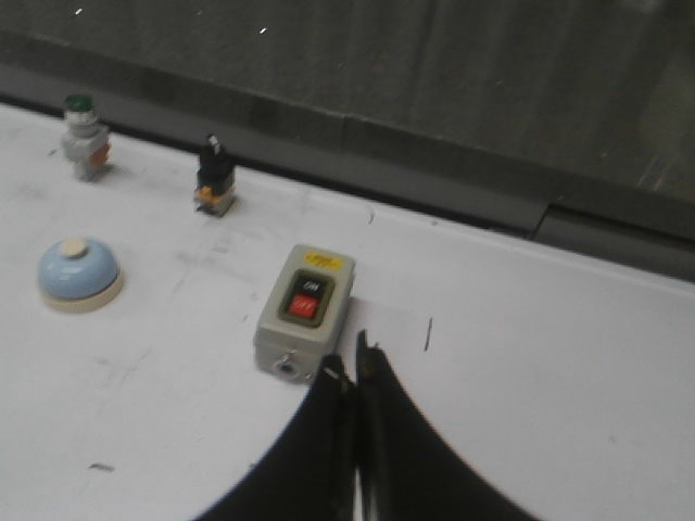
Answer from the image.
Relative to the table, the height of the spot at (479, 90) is 10 cm.
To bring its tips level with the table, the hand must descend 25 cm.
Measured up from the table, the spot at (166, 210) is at 0 cm.
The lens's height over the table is 35 cm.
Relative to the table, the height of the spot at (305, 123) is 8 cm.
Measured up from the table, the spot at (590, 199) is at 7 cm.
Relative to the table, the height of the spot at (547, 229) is 2 cm.
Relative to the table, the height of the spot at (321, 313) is 5 cm.
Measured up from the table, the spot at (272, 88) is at 10 cm.
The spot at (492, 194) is 5 cm above the table.
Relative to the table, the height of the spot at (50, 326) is 0 cm.
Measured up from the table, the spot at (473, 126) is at 10 cm.
